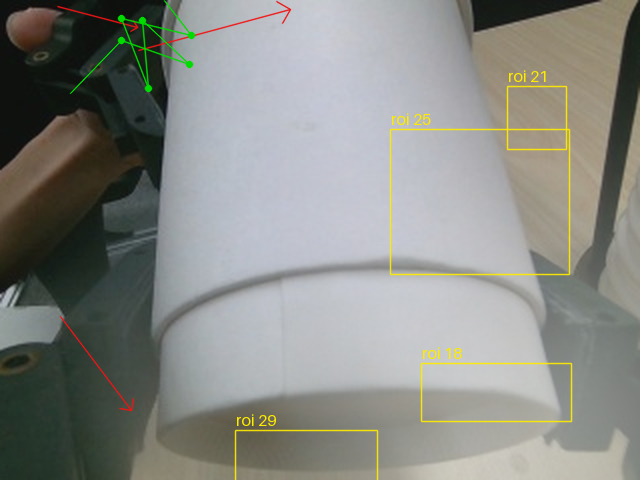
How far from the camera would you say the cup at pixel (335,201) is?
5.4 cm.
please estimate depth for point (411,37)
6.6 cm.
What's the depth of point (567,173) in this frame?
27.0 cm.
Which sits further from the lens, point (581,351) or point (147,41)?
Point (147,41).
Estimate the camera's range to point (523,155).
29.2 cm.
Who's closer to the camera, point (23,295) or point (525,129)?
Point (525,129).
